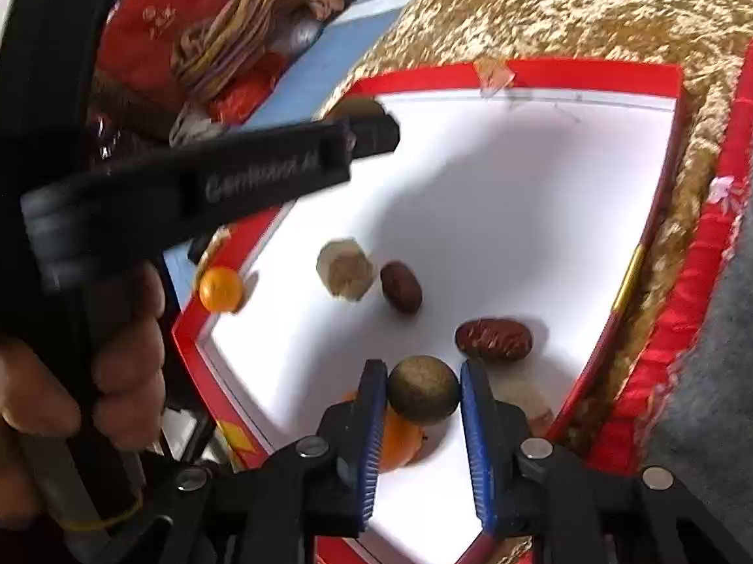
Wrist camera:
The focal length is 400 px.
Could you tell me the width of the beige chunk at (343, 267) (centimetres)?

2.5 centimetres or so.

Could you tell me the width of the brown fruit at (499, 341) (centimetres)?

1.6 centimetres or so.

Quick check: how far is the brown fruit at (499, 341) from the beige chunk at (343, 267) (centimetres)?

Around 8.7 centimetres, point to point.

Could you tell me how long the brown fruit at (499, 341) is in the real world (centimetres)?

I'd put the brown fruit at (499, 341) at 2.9 centimetres.

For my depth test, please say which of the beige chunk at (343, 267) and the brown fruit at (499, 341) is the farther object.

The farther one is the beige chunk.

